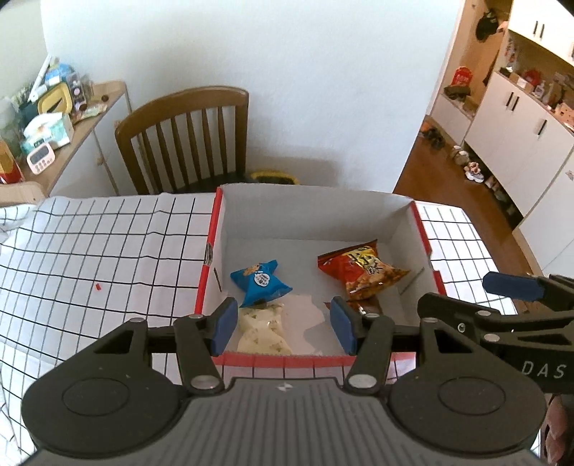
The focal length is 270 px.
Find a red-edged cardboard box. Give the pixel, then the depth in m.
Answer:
(390, 219), 0.393 m

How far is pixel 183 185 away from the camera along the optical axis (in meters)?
0.954

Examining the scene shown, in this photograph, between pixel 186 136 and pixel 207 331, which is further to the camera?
pixel 186 136

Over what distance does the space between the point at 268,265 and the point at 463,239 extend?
0.410 meters

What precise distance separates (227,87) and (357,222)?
0.659 m

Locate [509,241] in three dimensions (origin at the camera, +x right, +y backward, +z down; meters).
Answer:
(1.773, -1.555, 0.023)

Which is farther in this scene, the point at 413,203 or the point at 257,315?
the point at 413,203

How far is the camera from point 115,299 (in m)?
0.341

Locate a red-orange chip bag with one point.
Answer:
[362,273]

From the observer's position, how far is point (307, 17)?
68.7 cm

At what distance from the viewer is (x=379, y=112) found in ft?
3.360

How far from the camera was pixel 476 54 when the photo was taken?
1.737m

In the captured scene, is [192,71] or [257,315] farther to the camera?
[192,71]

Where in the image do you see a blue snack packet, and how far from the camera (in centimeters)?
[260,280], 32.9 centimeters

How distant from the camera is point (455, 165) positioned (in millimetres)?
2077

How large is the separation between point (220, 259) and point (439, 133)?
267.6cm

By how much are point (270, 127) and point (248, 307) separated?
915mm

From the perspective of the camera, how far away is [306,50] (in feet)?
2.615

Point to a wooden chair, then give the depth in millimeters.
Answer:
(187, 140), 859 millimeters

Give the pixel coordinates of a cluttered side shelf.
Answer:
(53, 110)

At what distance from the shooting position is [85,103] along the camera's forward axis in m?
0.673

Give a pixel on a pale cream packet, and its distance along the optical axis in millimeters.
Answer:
[264,333], 298 millimeters

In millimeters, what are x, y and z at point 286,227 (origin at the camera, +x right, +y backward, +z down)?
(3, -404, -17)
